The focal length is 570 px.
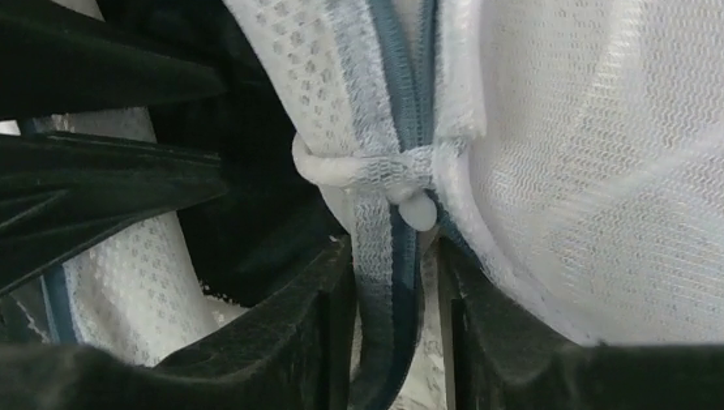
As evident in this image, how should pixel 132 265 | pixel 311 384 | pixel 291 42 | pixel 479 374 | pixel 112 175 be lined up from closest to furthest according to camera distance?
1. pixel 479 374
2. pixel 311 384
3. pixel 291 42
4. pixel 112 175
5. pixel 132 265

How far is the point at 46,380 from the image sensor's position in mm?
36

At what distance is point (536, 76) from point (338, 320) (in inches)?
2.96

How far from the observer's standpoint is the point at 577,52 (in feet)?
0.430

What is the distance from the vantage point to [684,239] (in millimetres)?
132

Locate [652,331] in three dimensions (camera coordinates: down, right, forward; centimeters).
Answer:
(3.3, 7.5, 14.0)

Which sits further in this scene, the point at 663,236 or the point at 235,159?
the point at 235,159

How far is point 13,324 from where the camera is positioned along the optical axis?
0.399 meters

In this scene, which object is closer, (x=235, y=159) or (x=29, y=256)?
(x=29, y=256)

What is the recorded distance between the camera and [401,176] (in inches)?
4.58

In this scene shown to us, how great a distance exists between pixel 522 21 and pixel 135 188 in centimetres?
10.2

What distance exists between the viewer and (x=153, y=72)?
152 mm

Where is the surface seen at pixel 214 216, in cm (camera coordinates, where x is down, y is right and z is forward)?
(0.3, -4.7, 18.7)

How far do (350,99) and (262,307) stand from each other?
0.044 m

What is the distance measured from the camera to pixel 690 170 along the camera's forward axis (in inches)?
4.99

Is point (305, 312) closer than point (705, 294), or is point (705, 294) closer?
point (305, 312)

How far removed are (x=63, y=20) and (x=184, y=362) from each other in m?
0.101

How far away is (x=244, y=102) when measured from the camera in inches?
6.82

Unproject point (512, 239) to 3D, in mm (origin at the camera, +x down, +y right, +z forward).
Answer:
(9, 39, 143)

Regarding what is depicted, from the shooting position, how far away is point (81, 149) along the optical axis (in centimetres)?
13.2

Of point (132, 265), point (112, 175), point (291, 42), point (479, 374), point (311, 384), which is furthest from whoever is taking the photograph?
point (132, 265)

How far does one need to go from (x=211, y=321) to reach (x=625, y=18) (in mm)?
144

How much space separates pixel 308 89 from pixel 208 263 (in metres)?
0.095
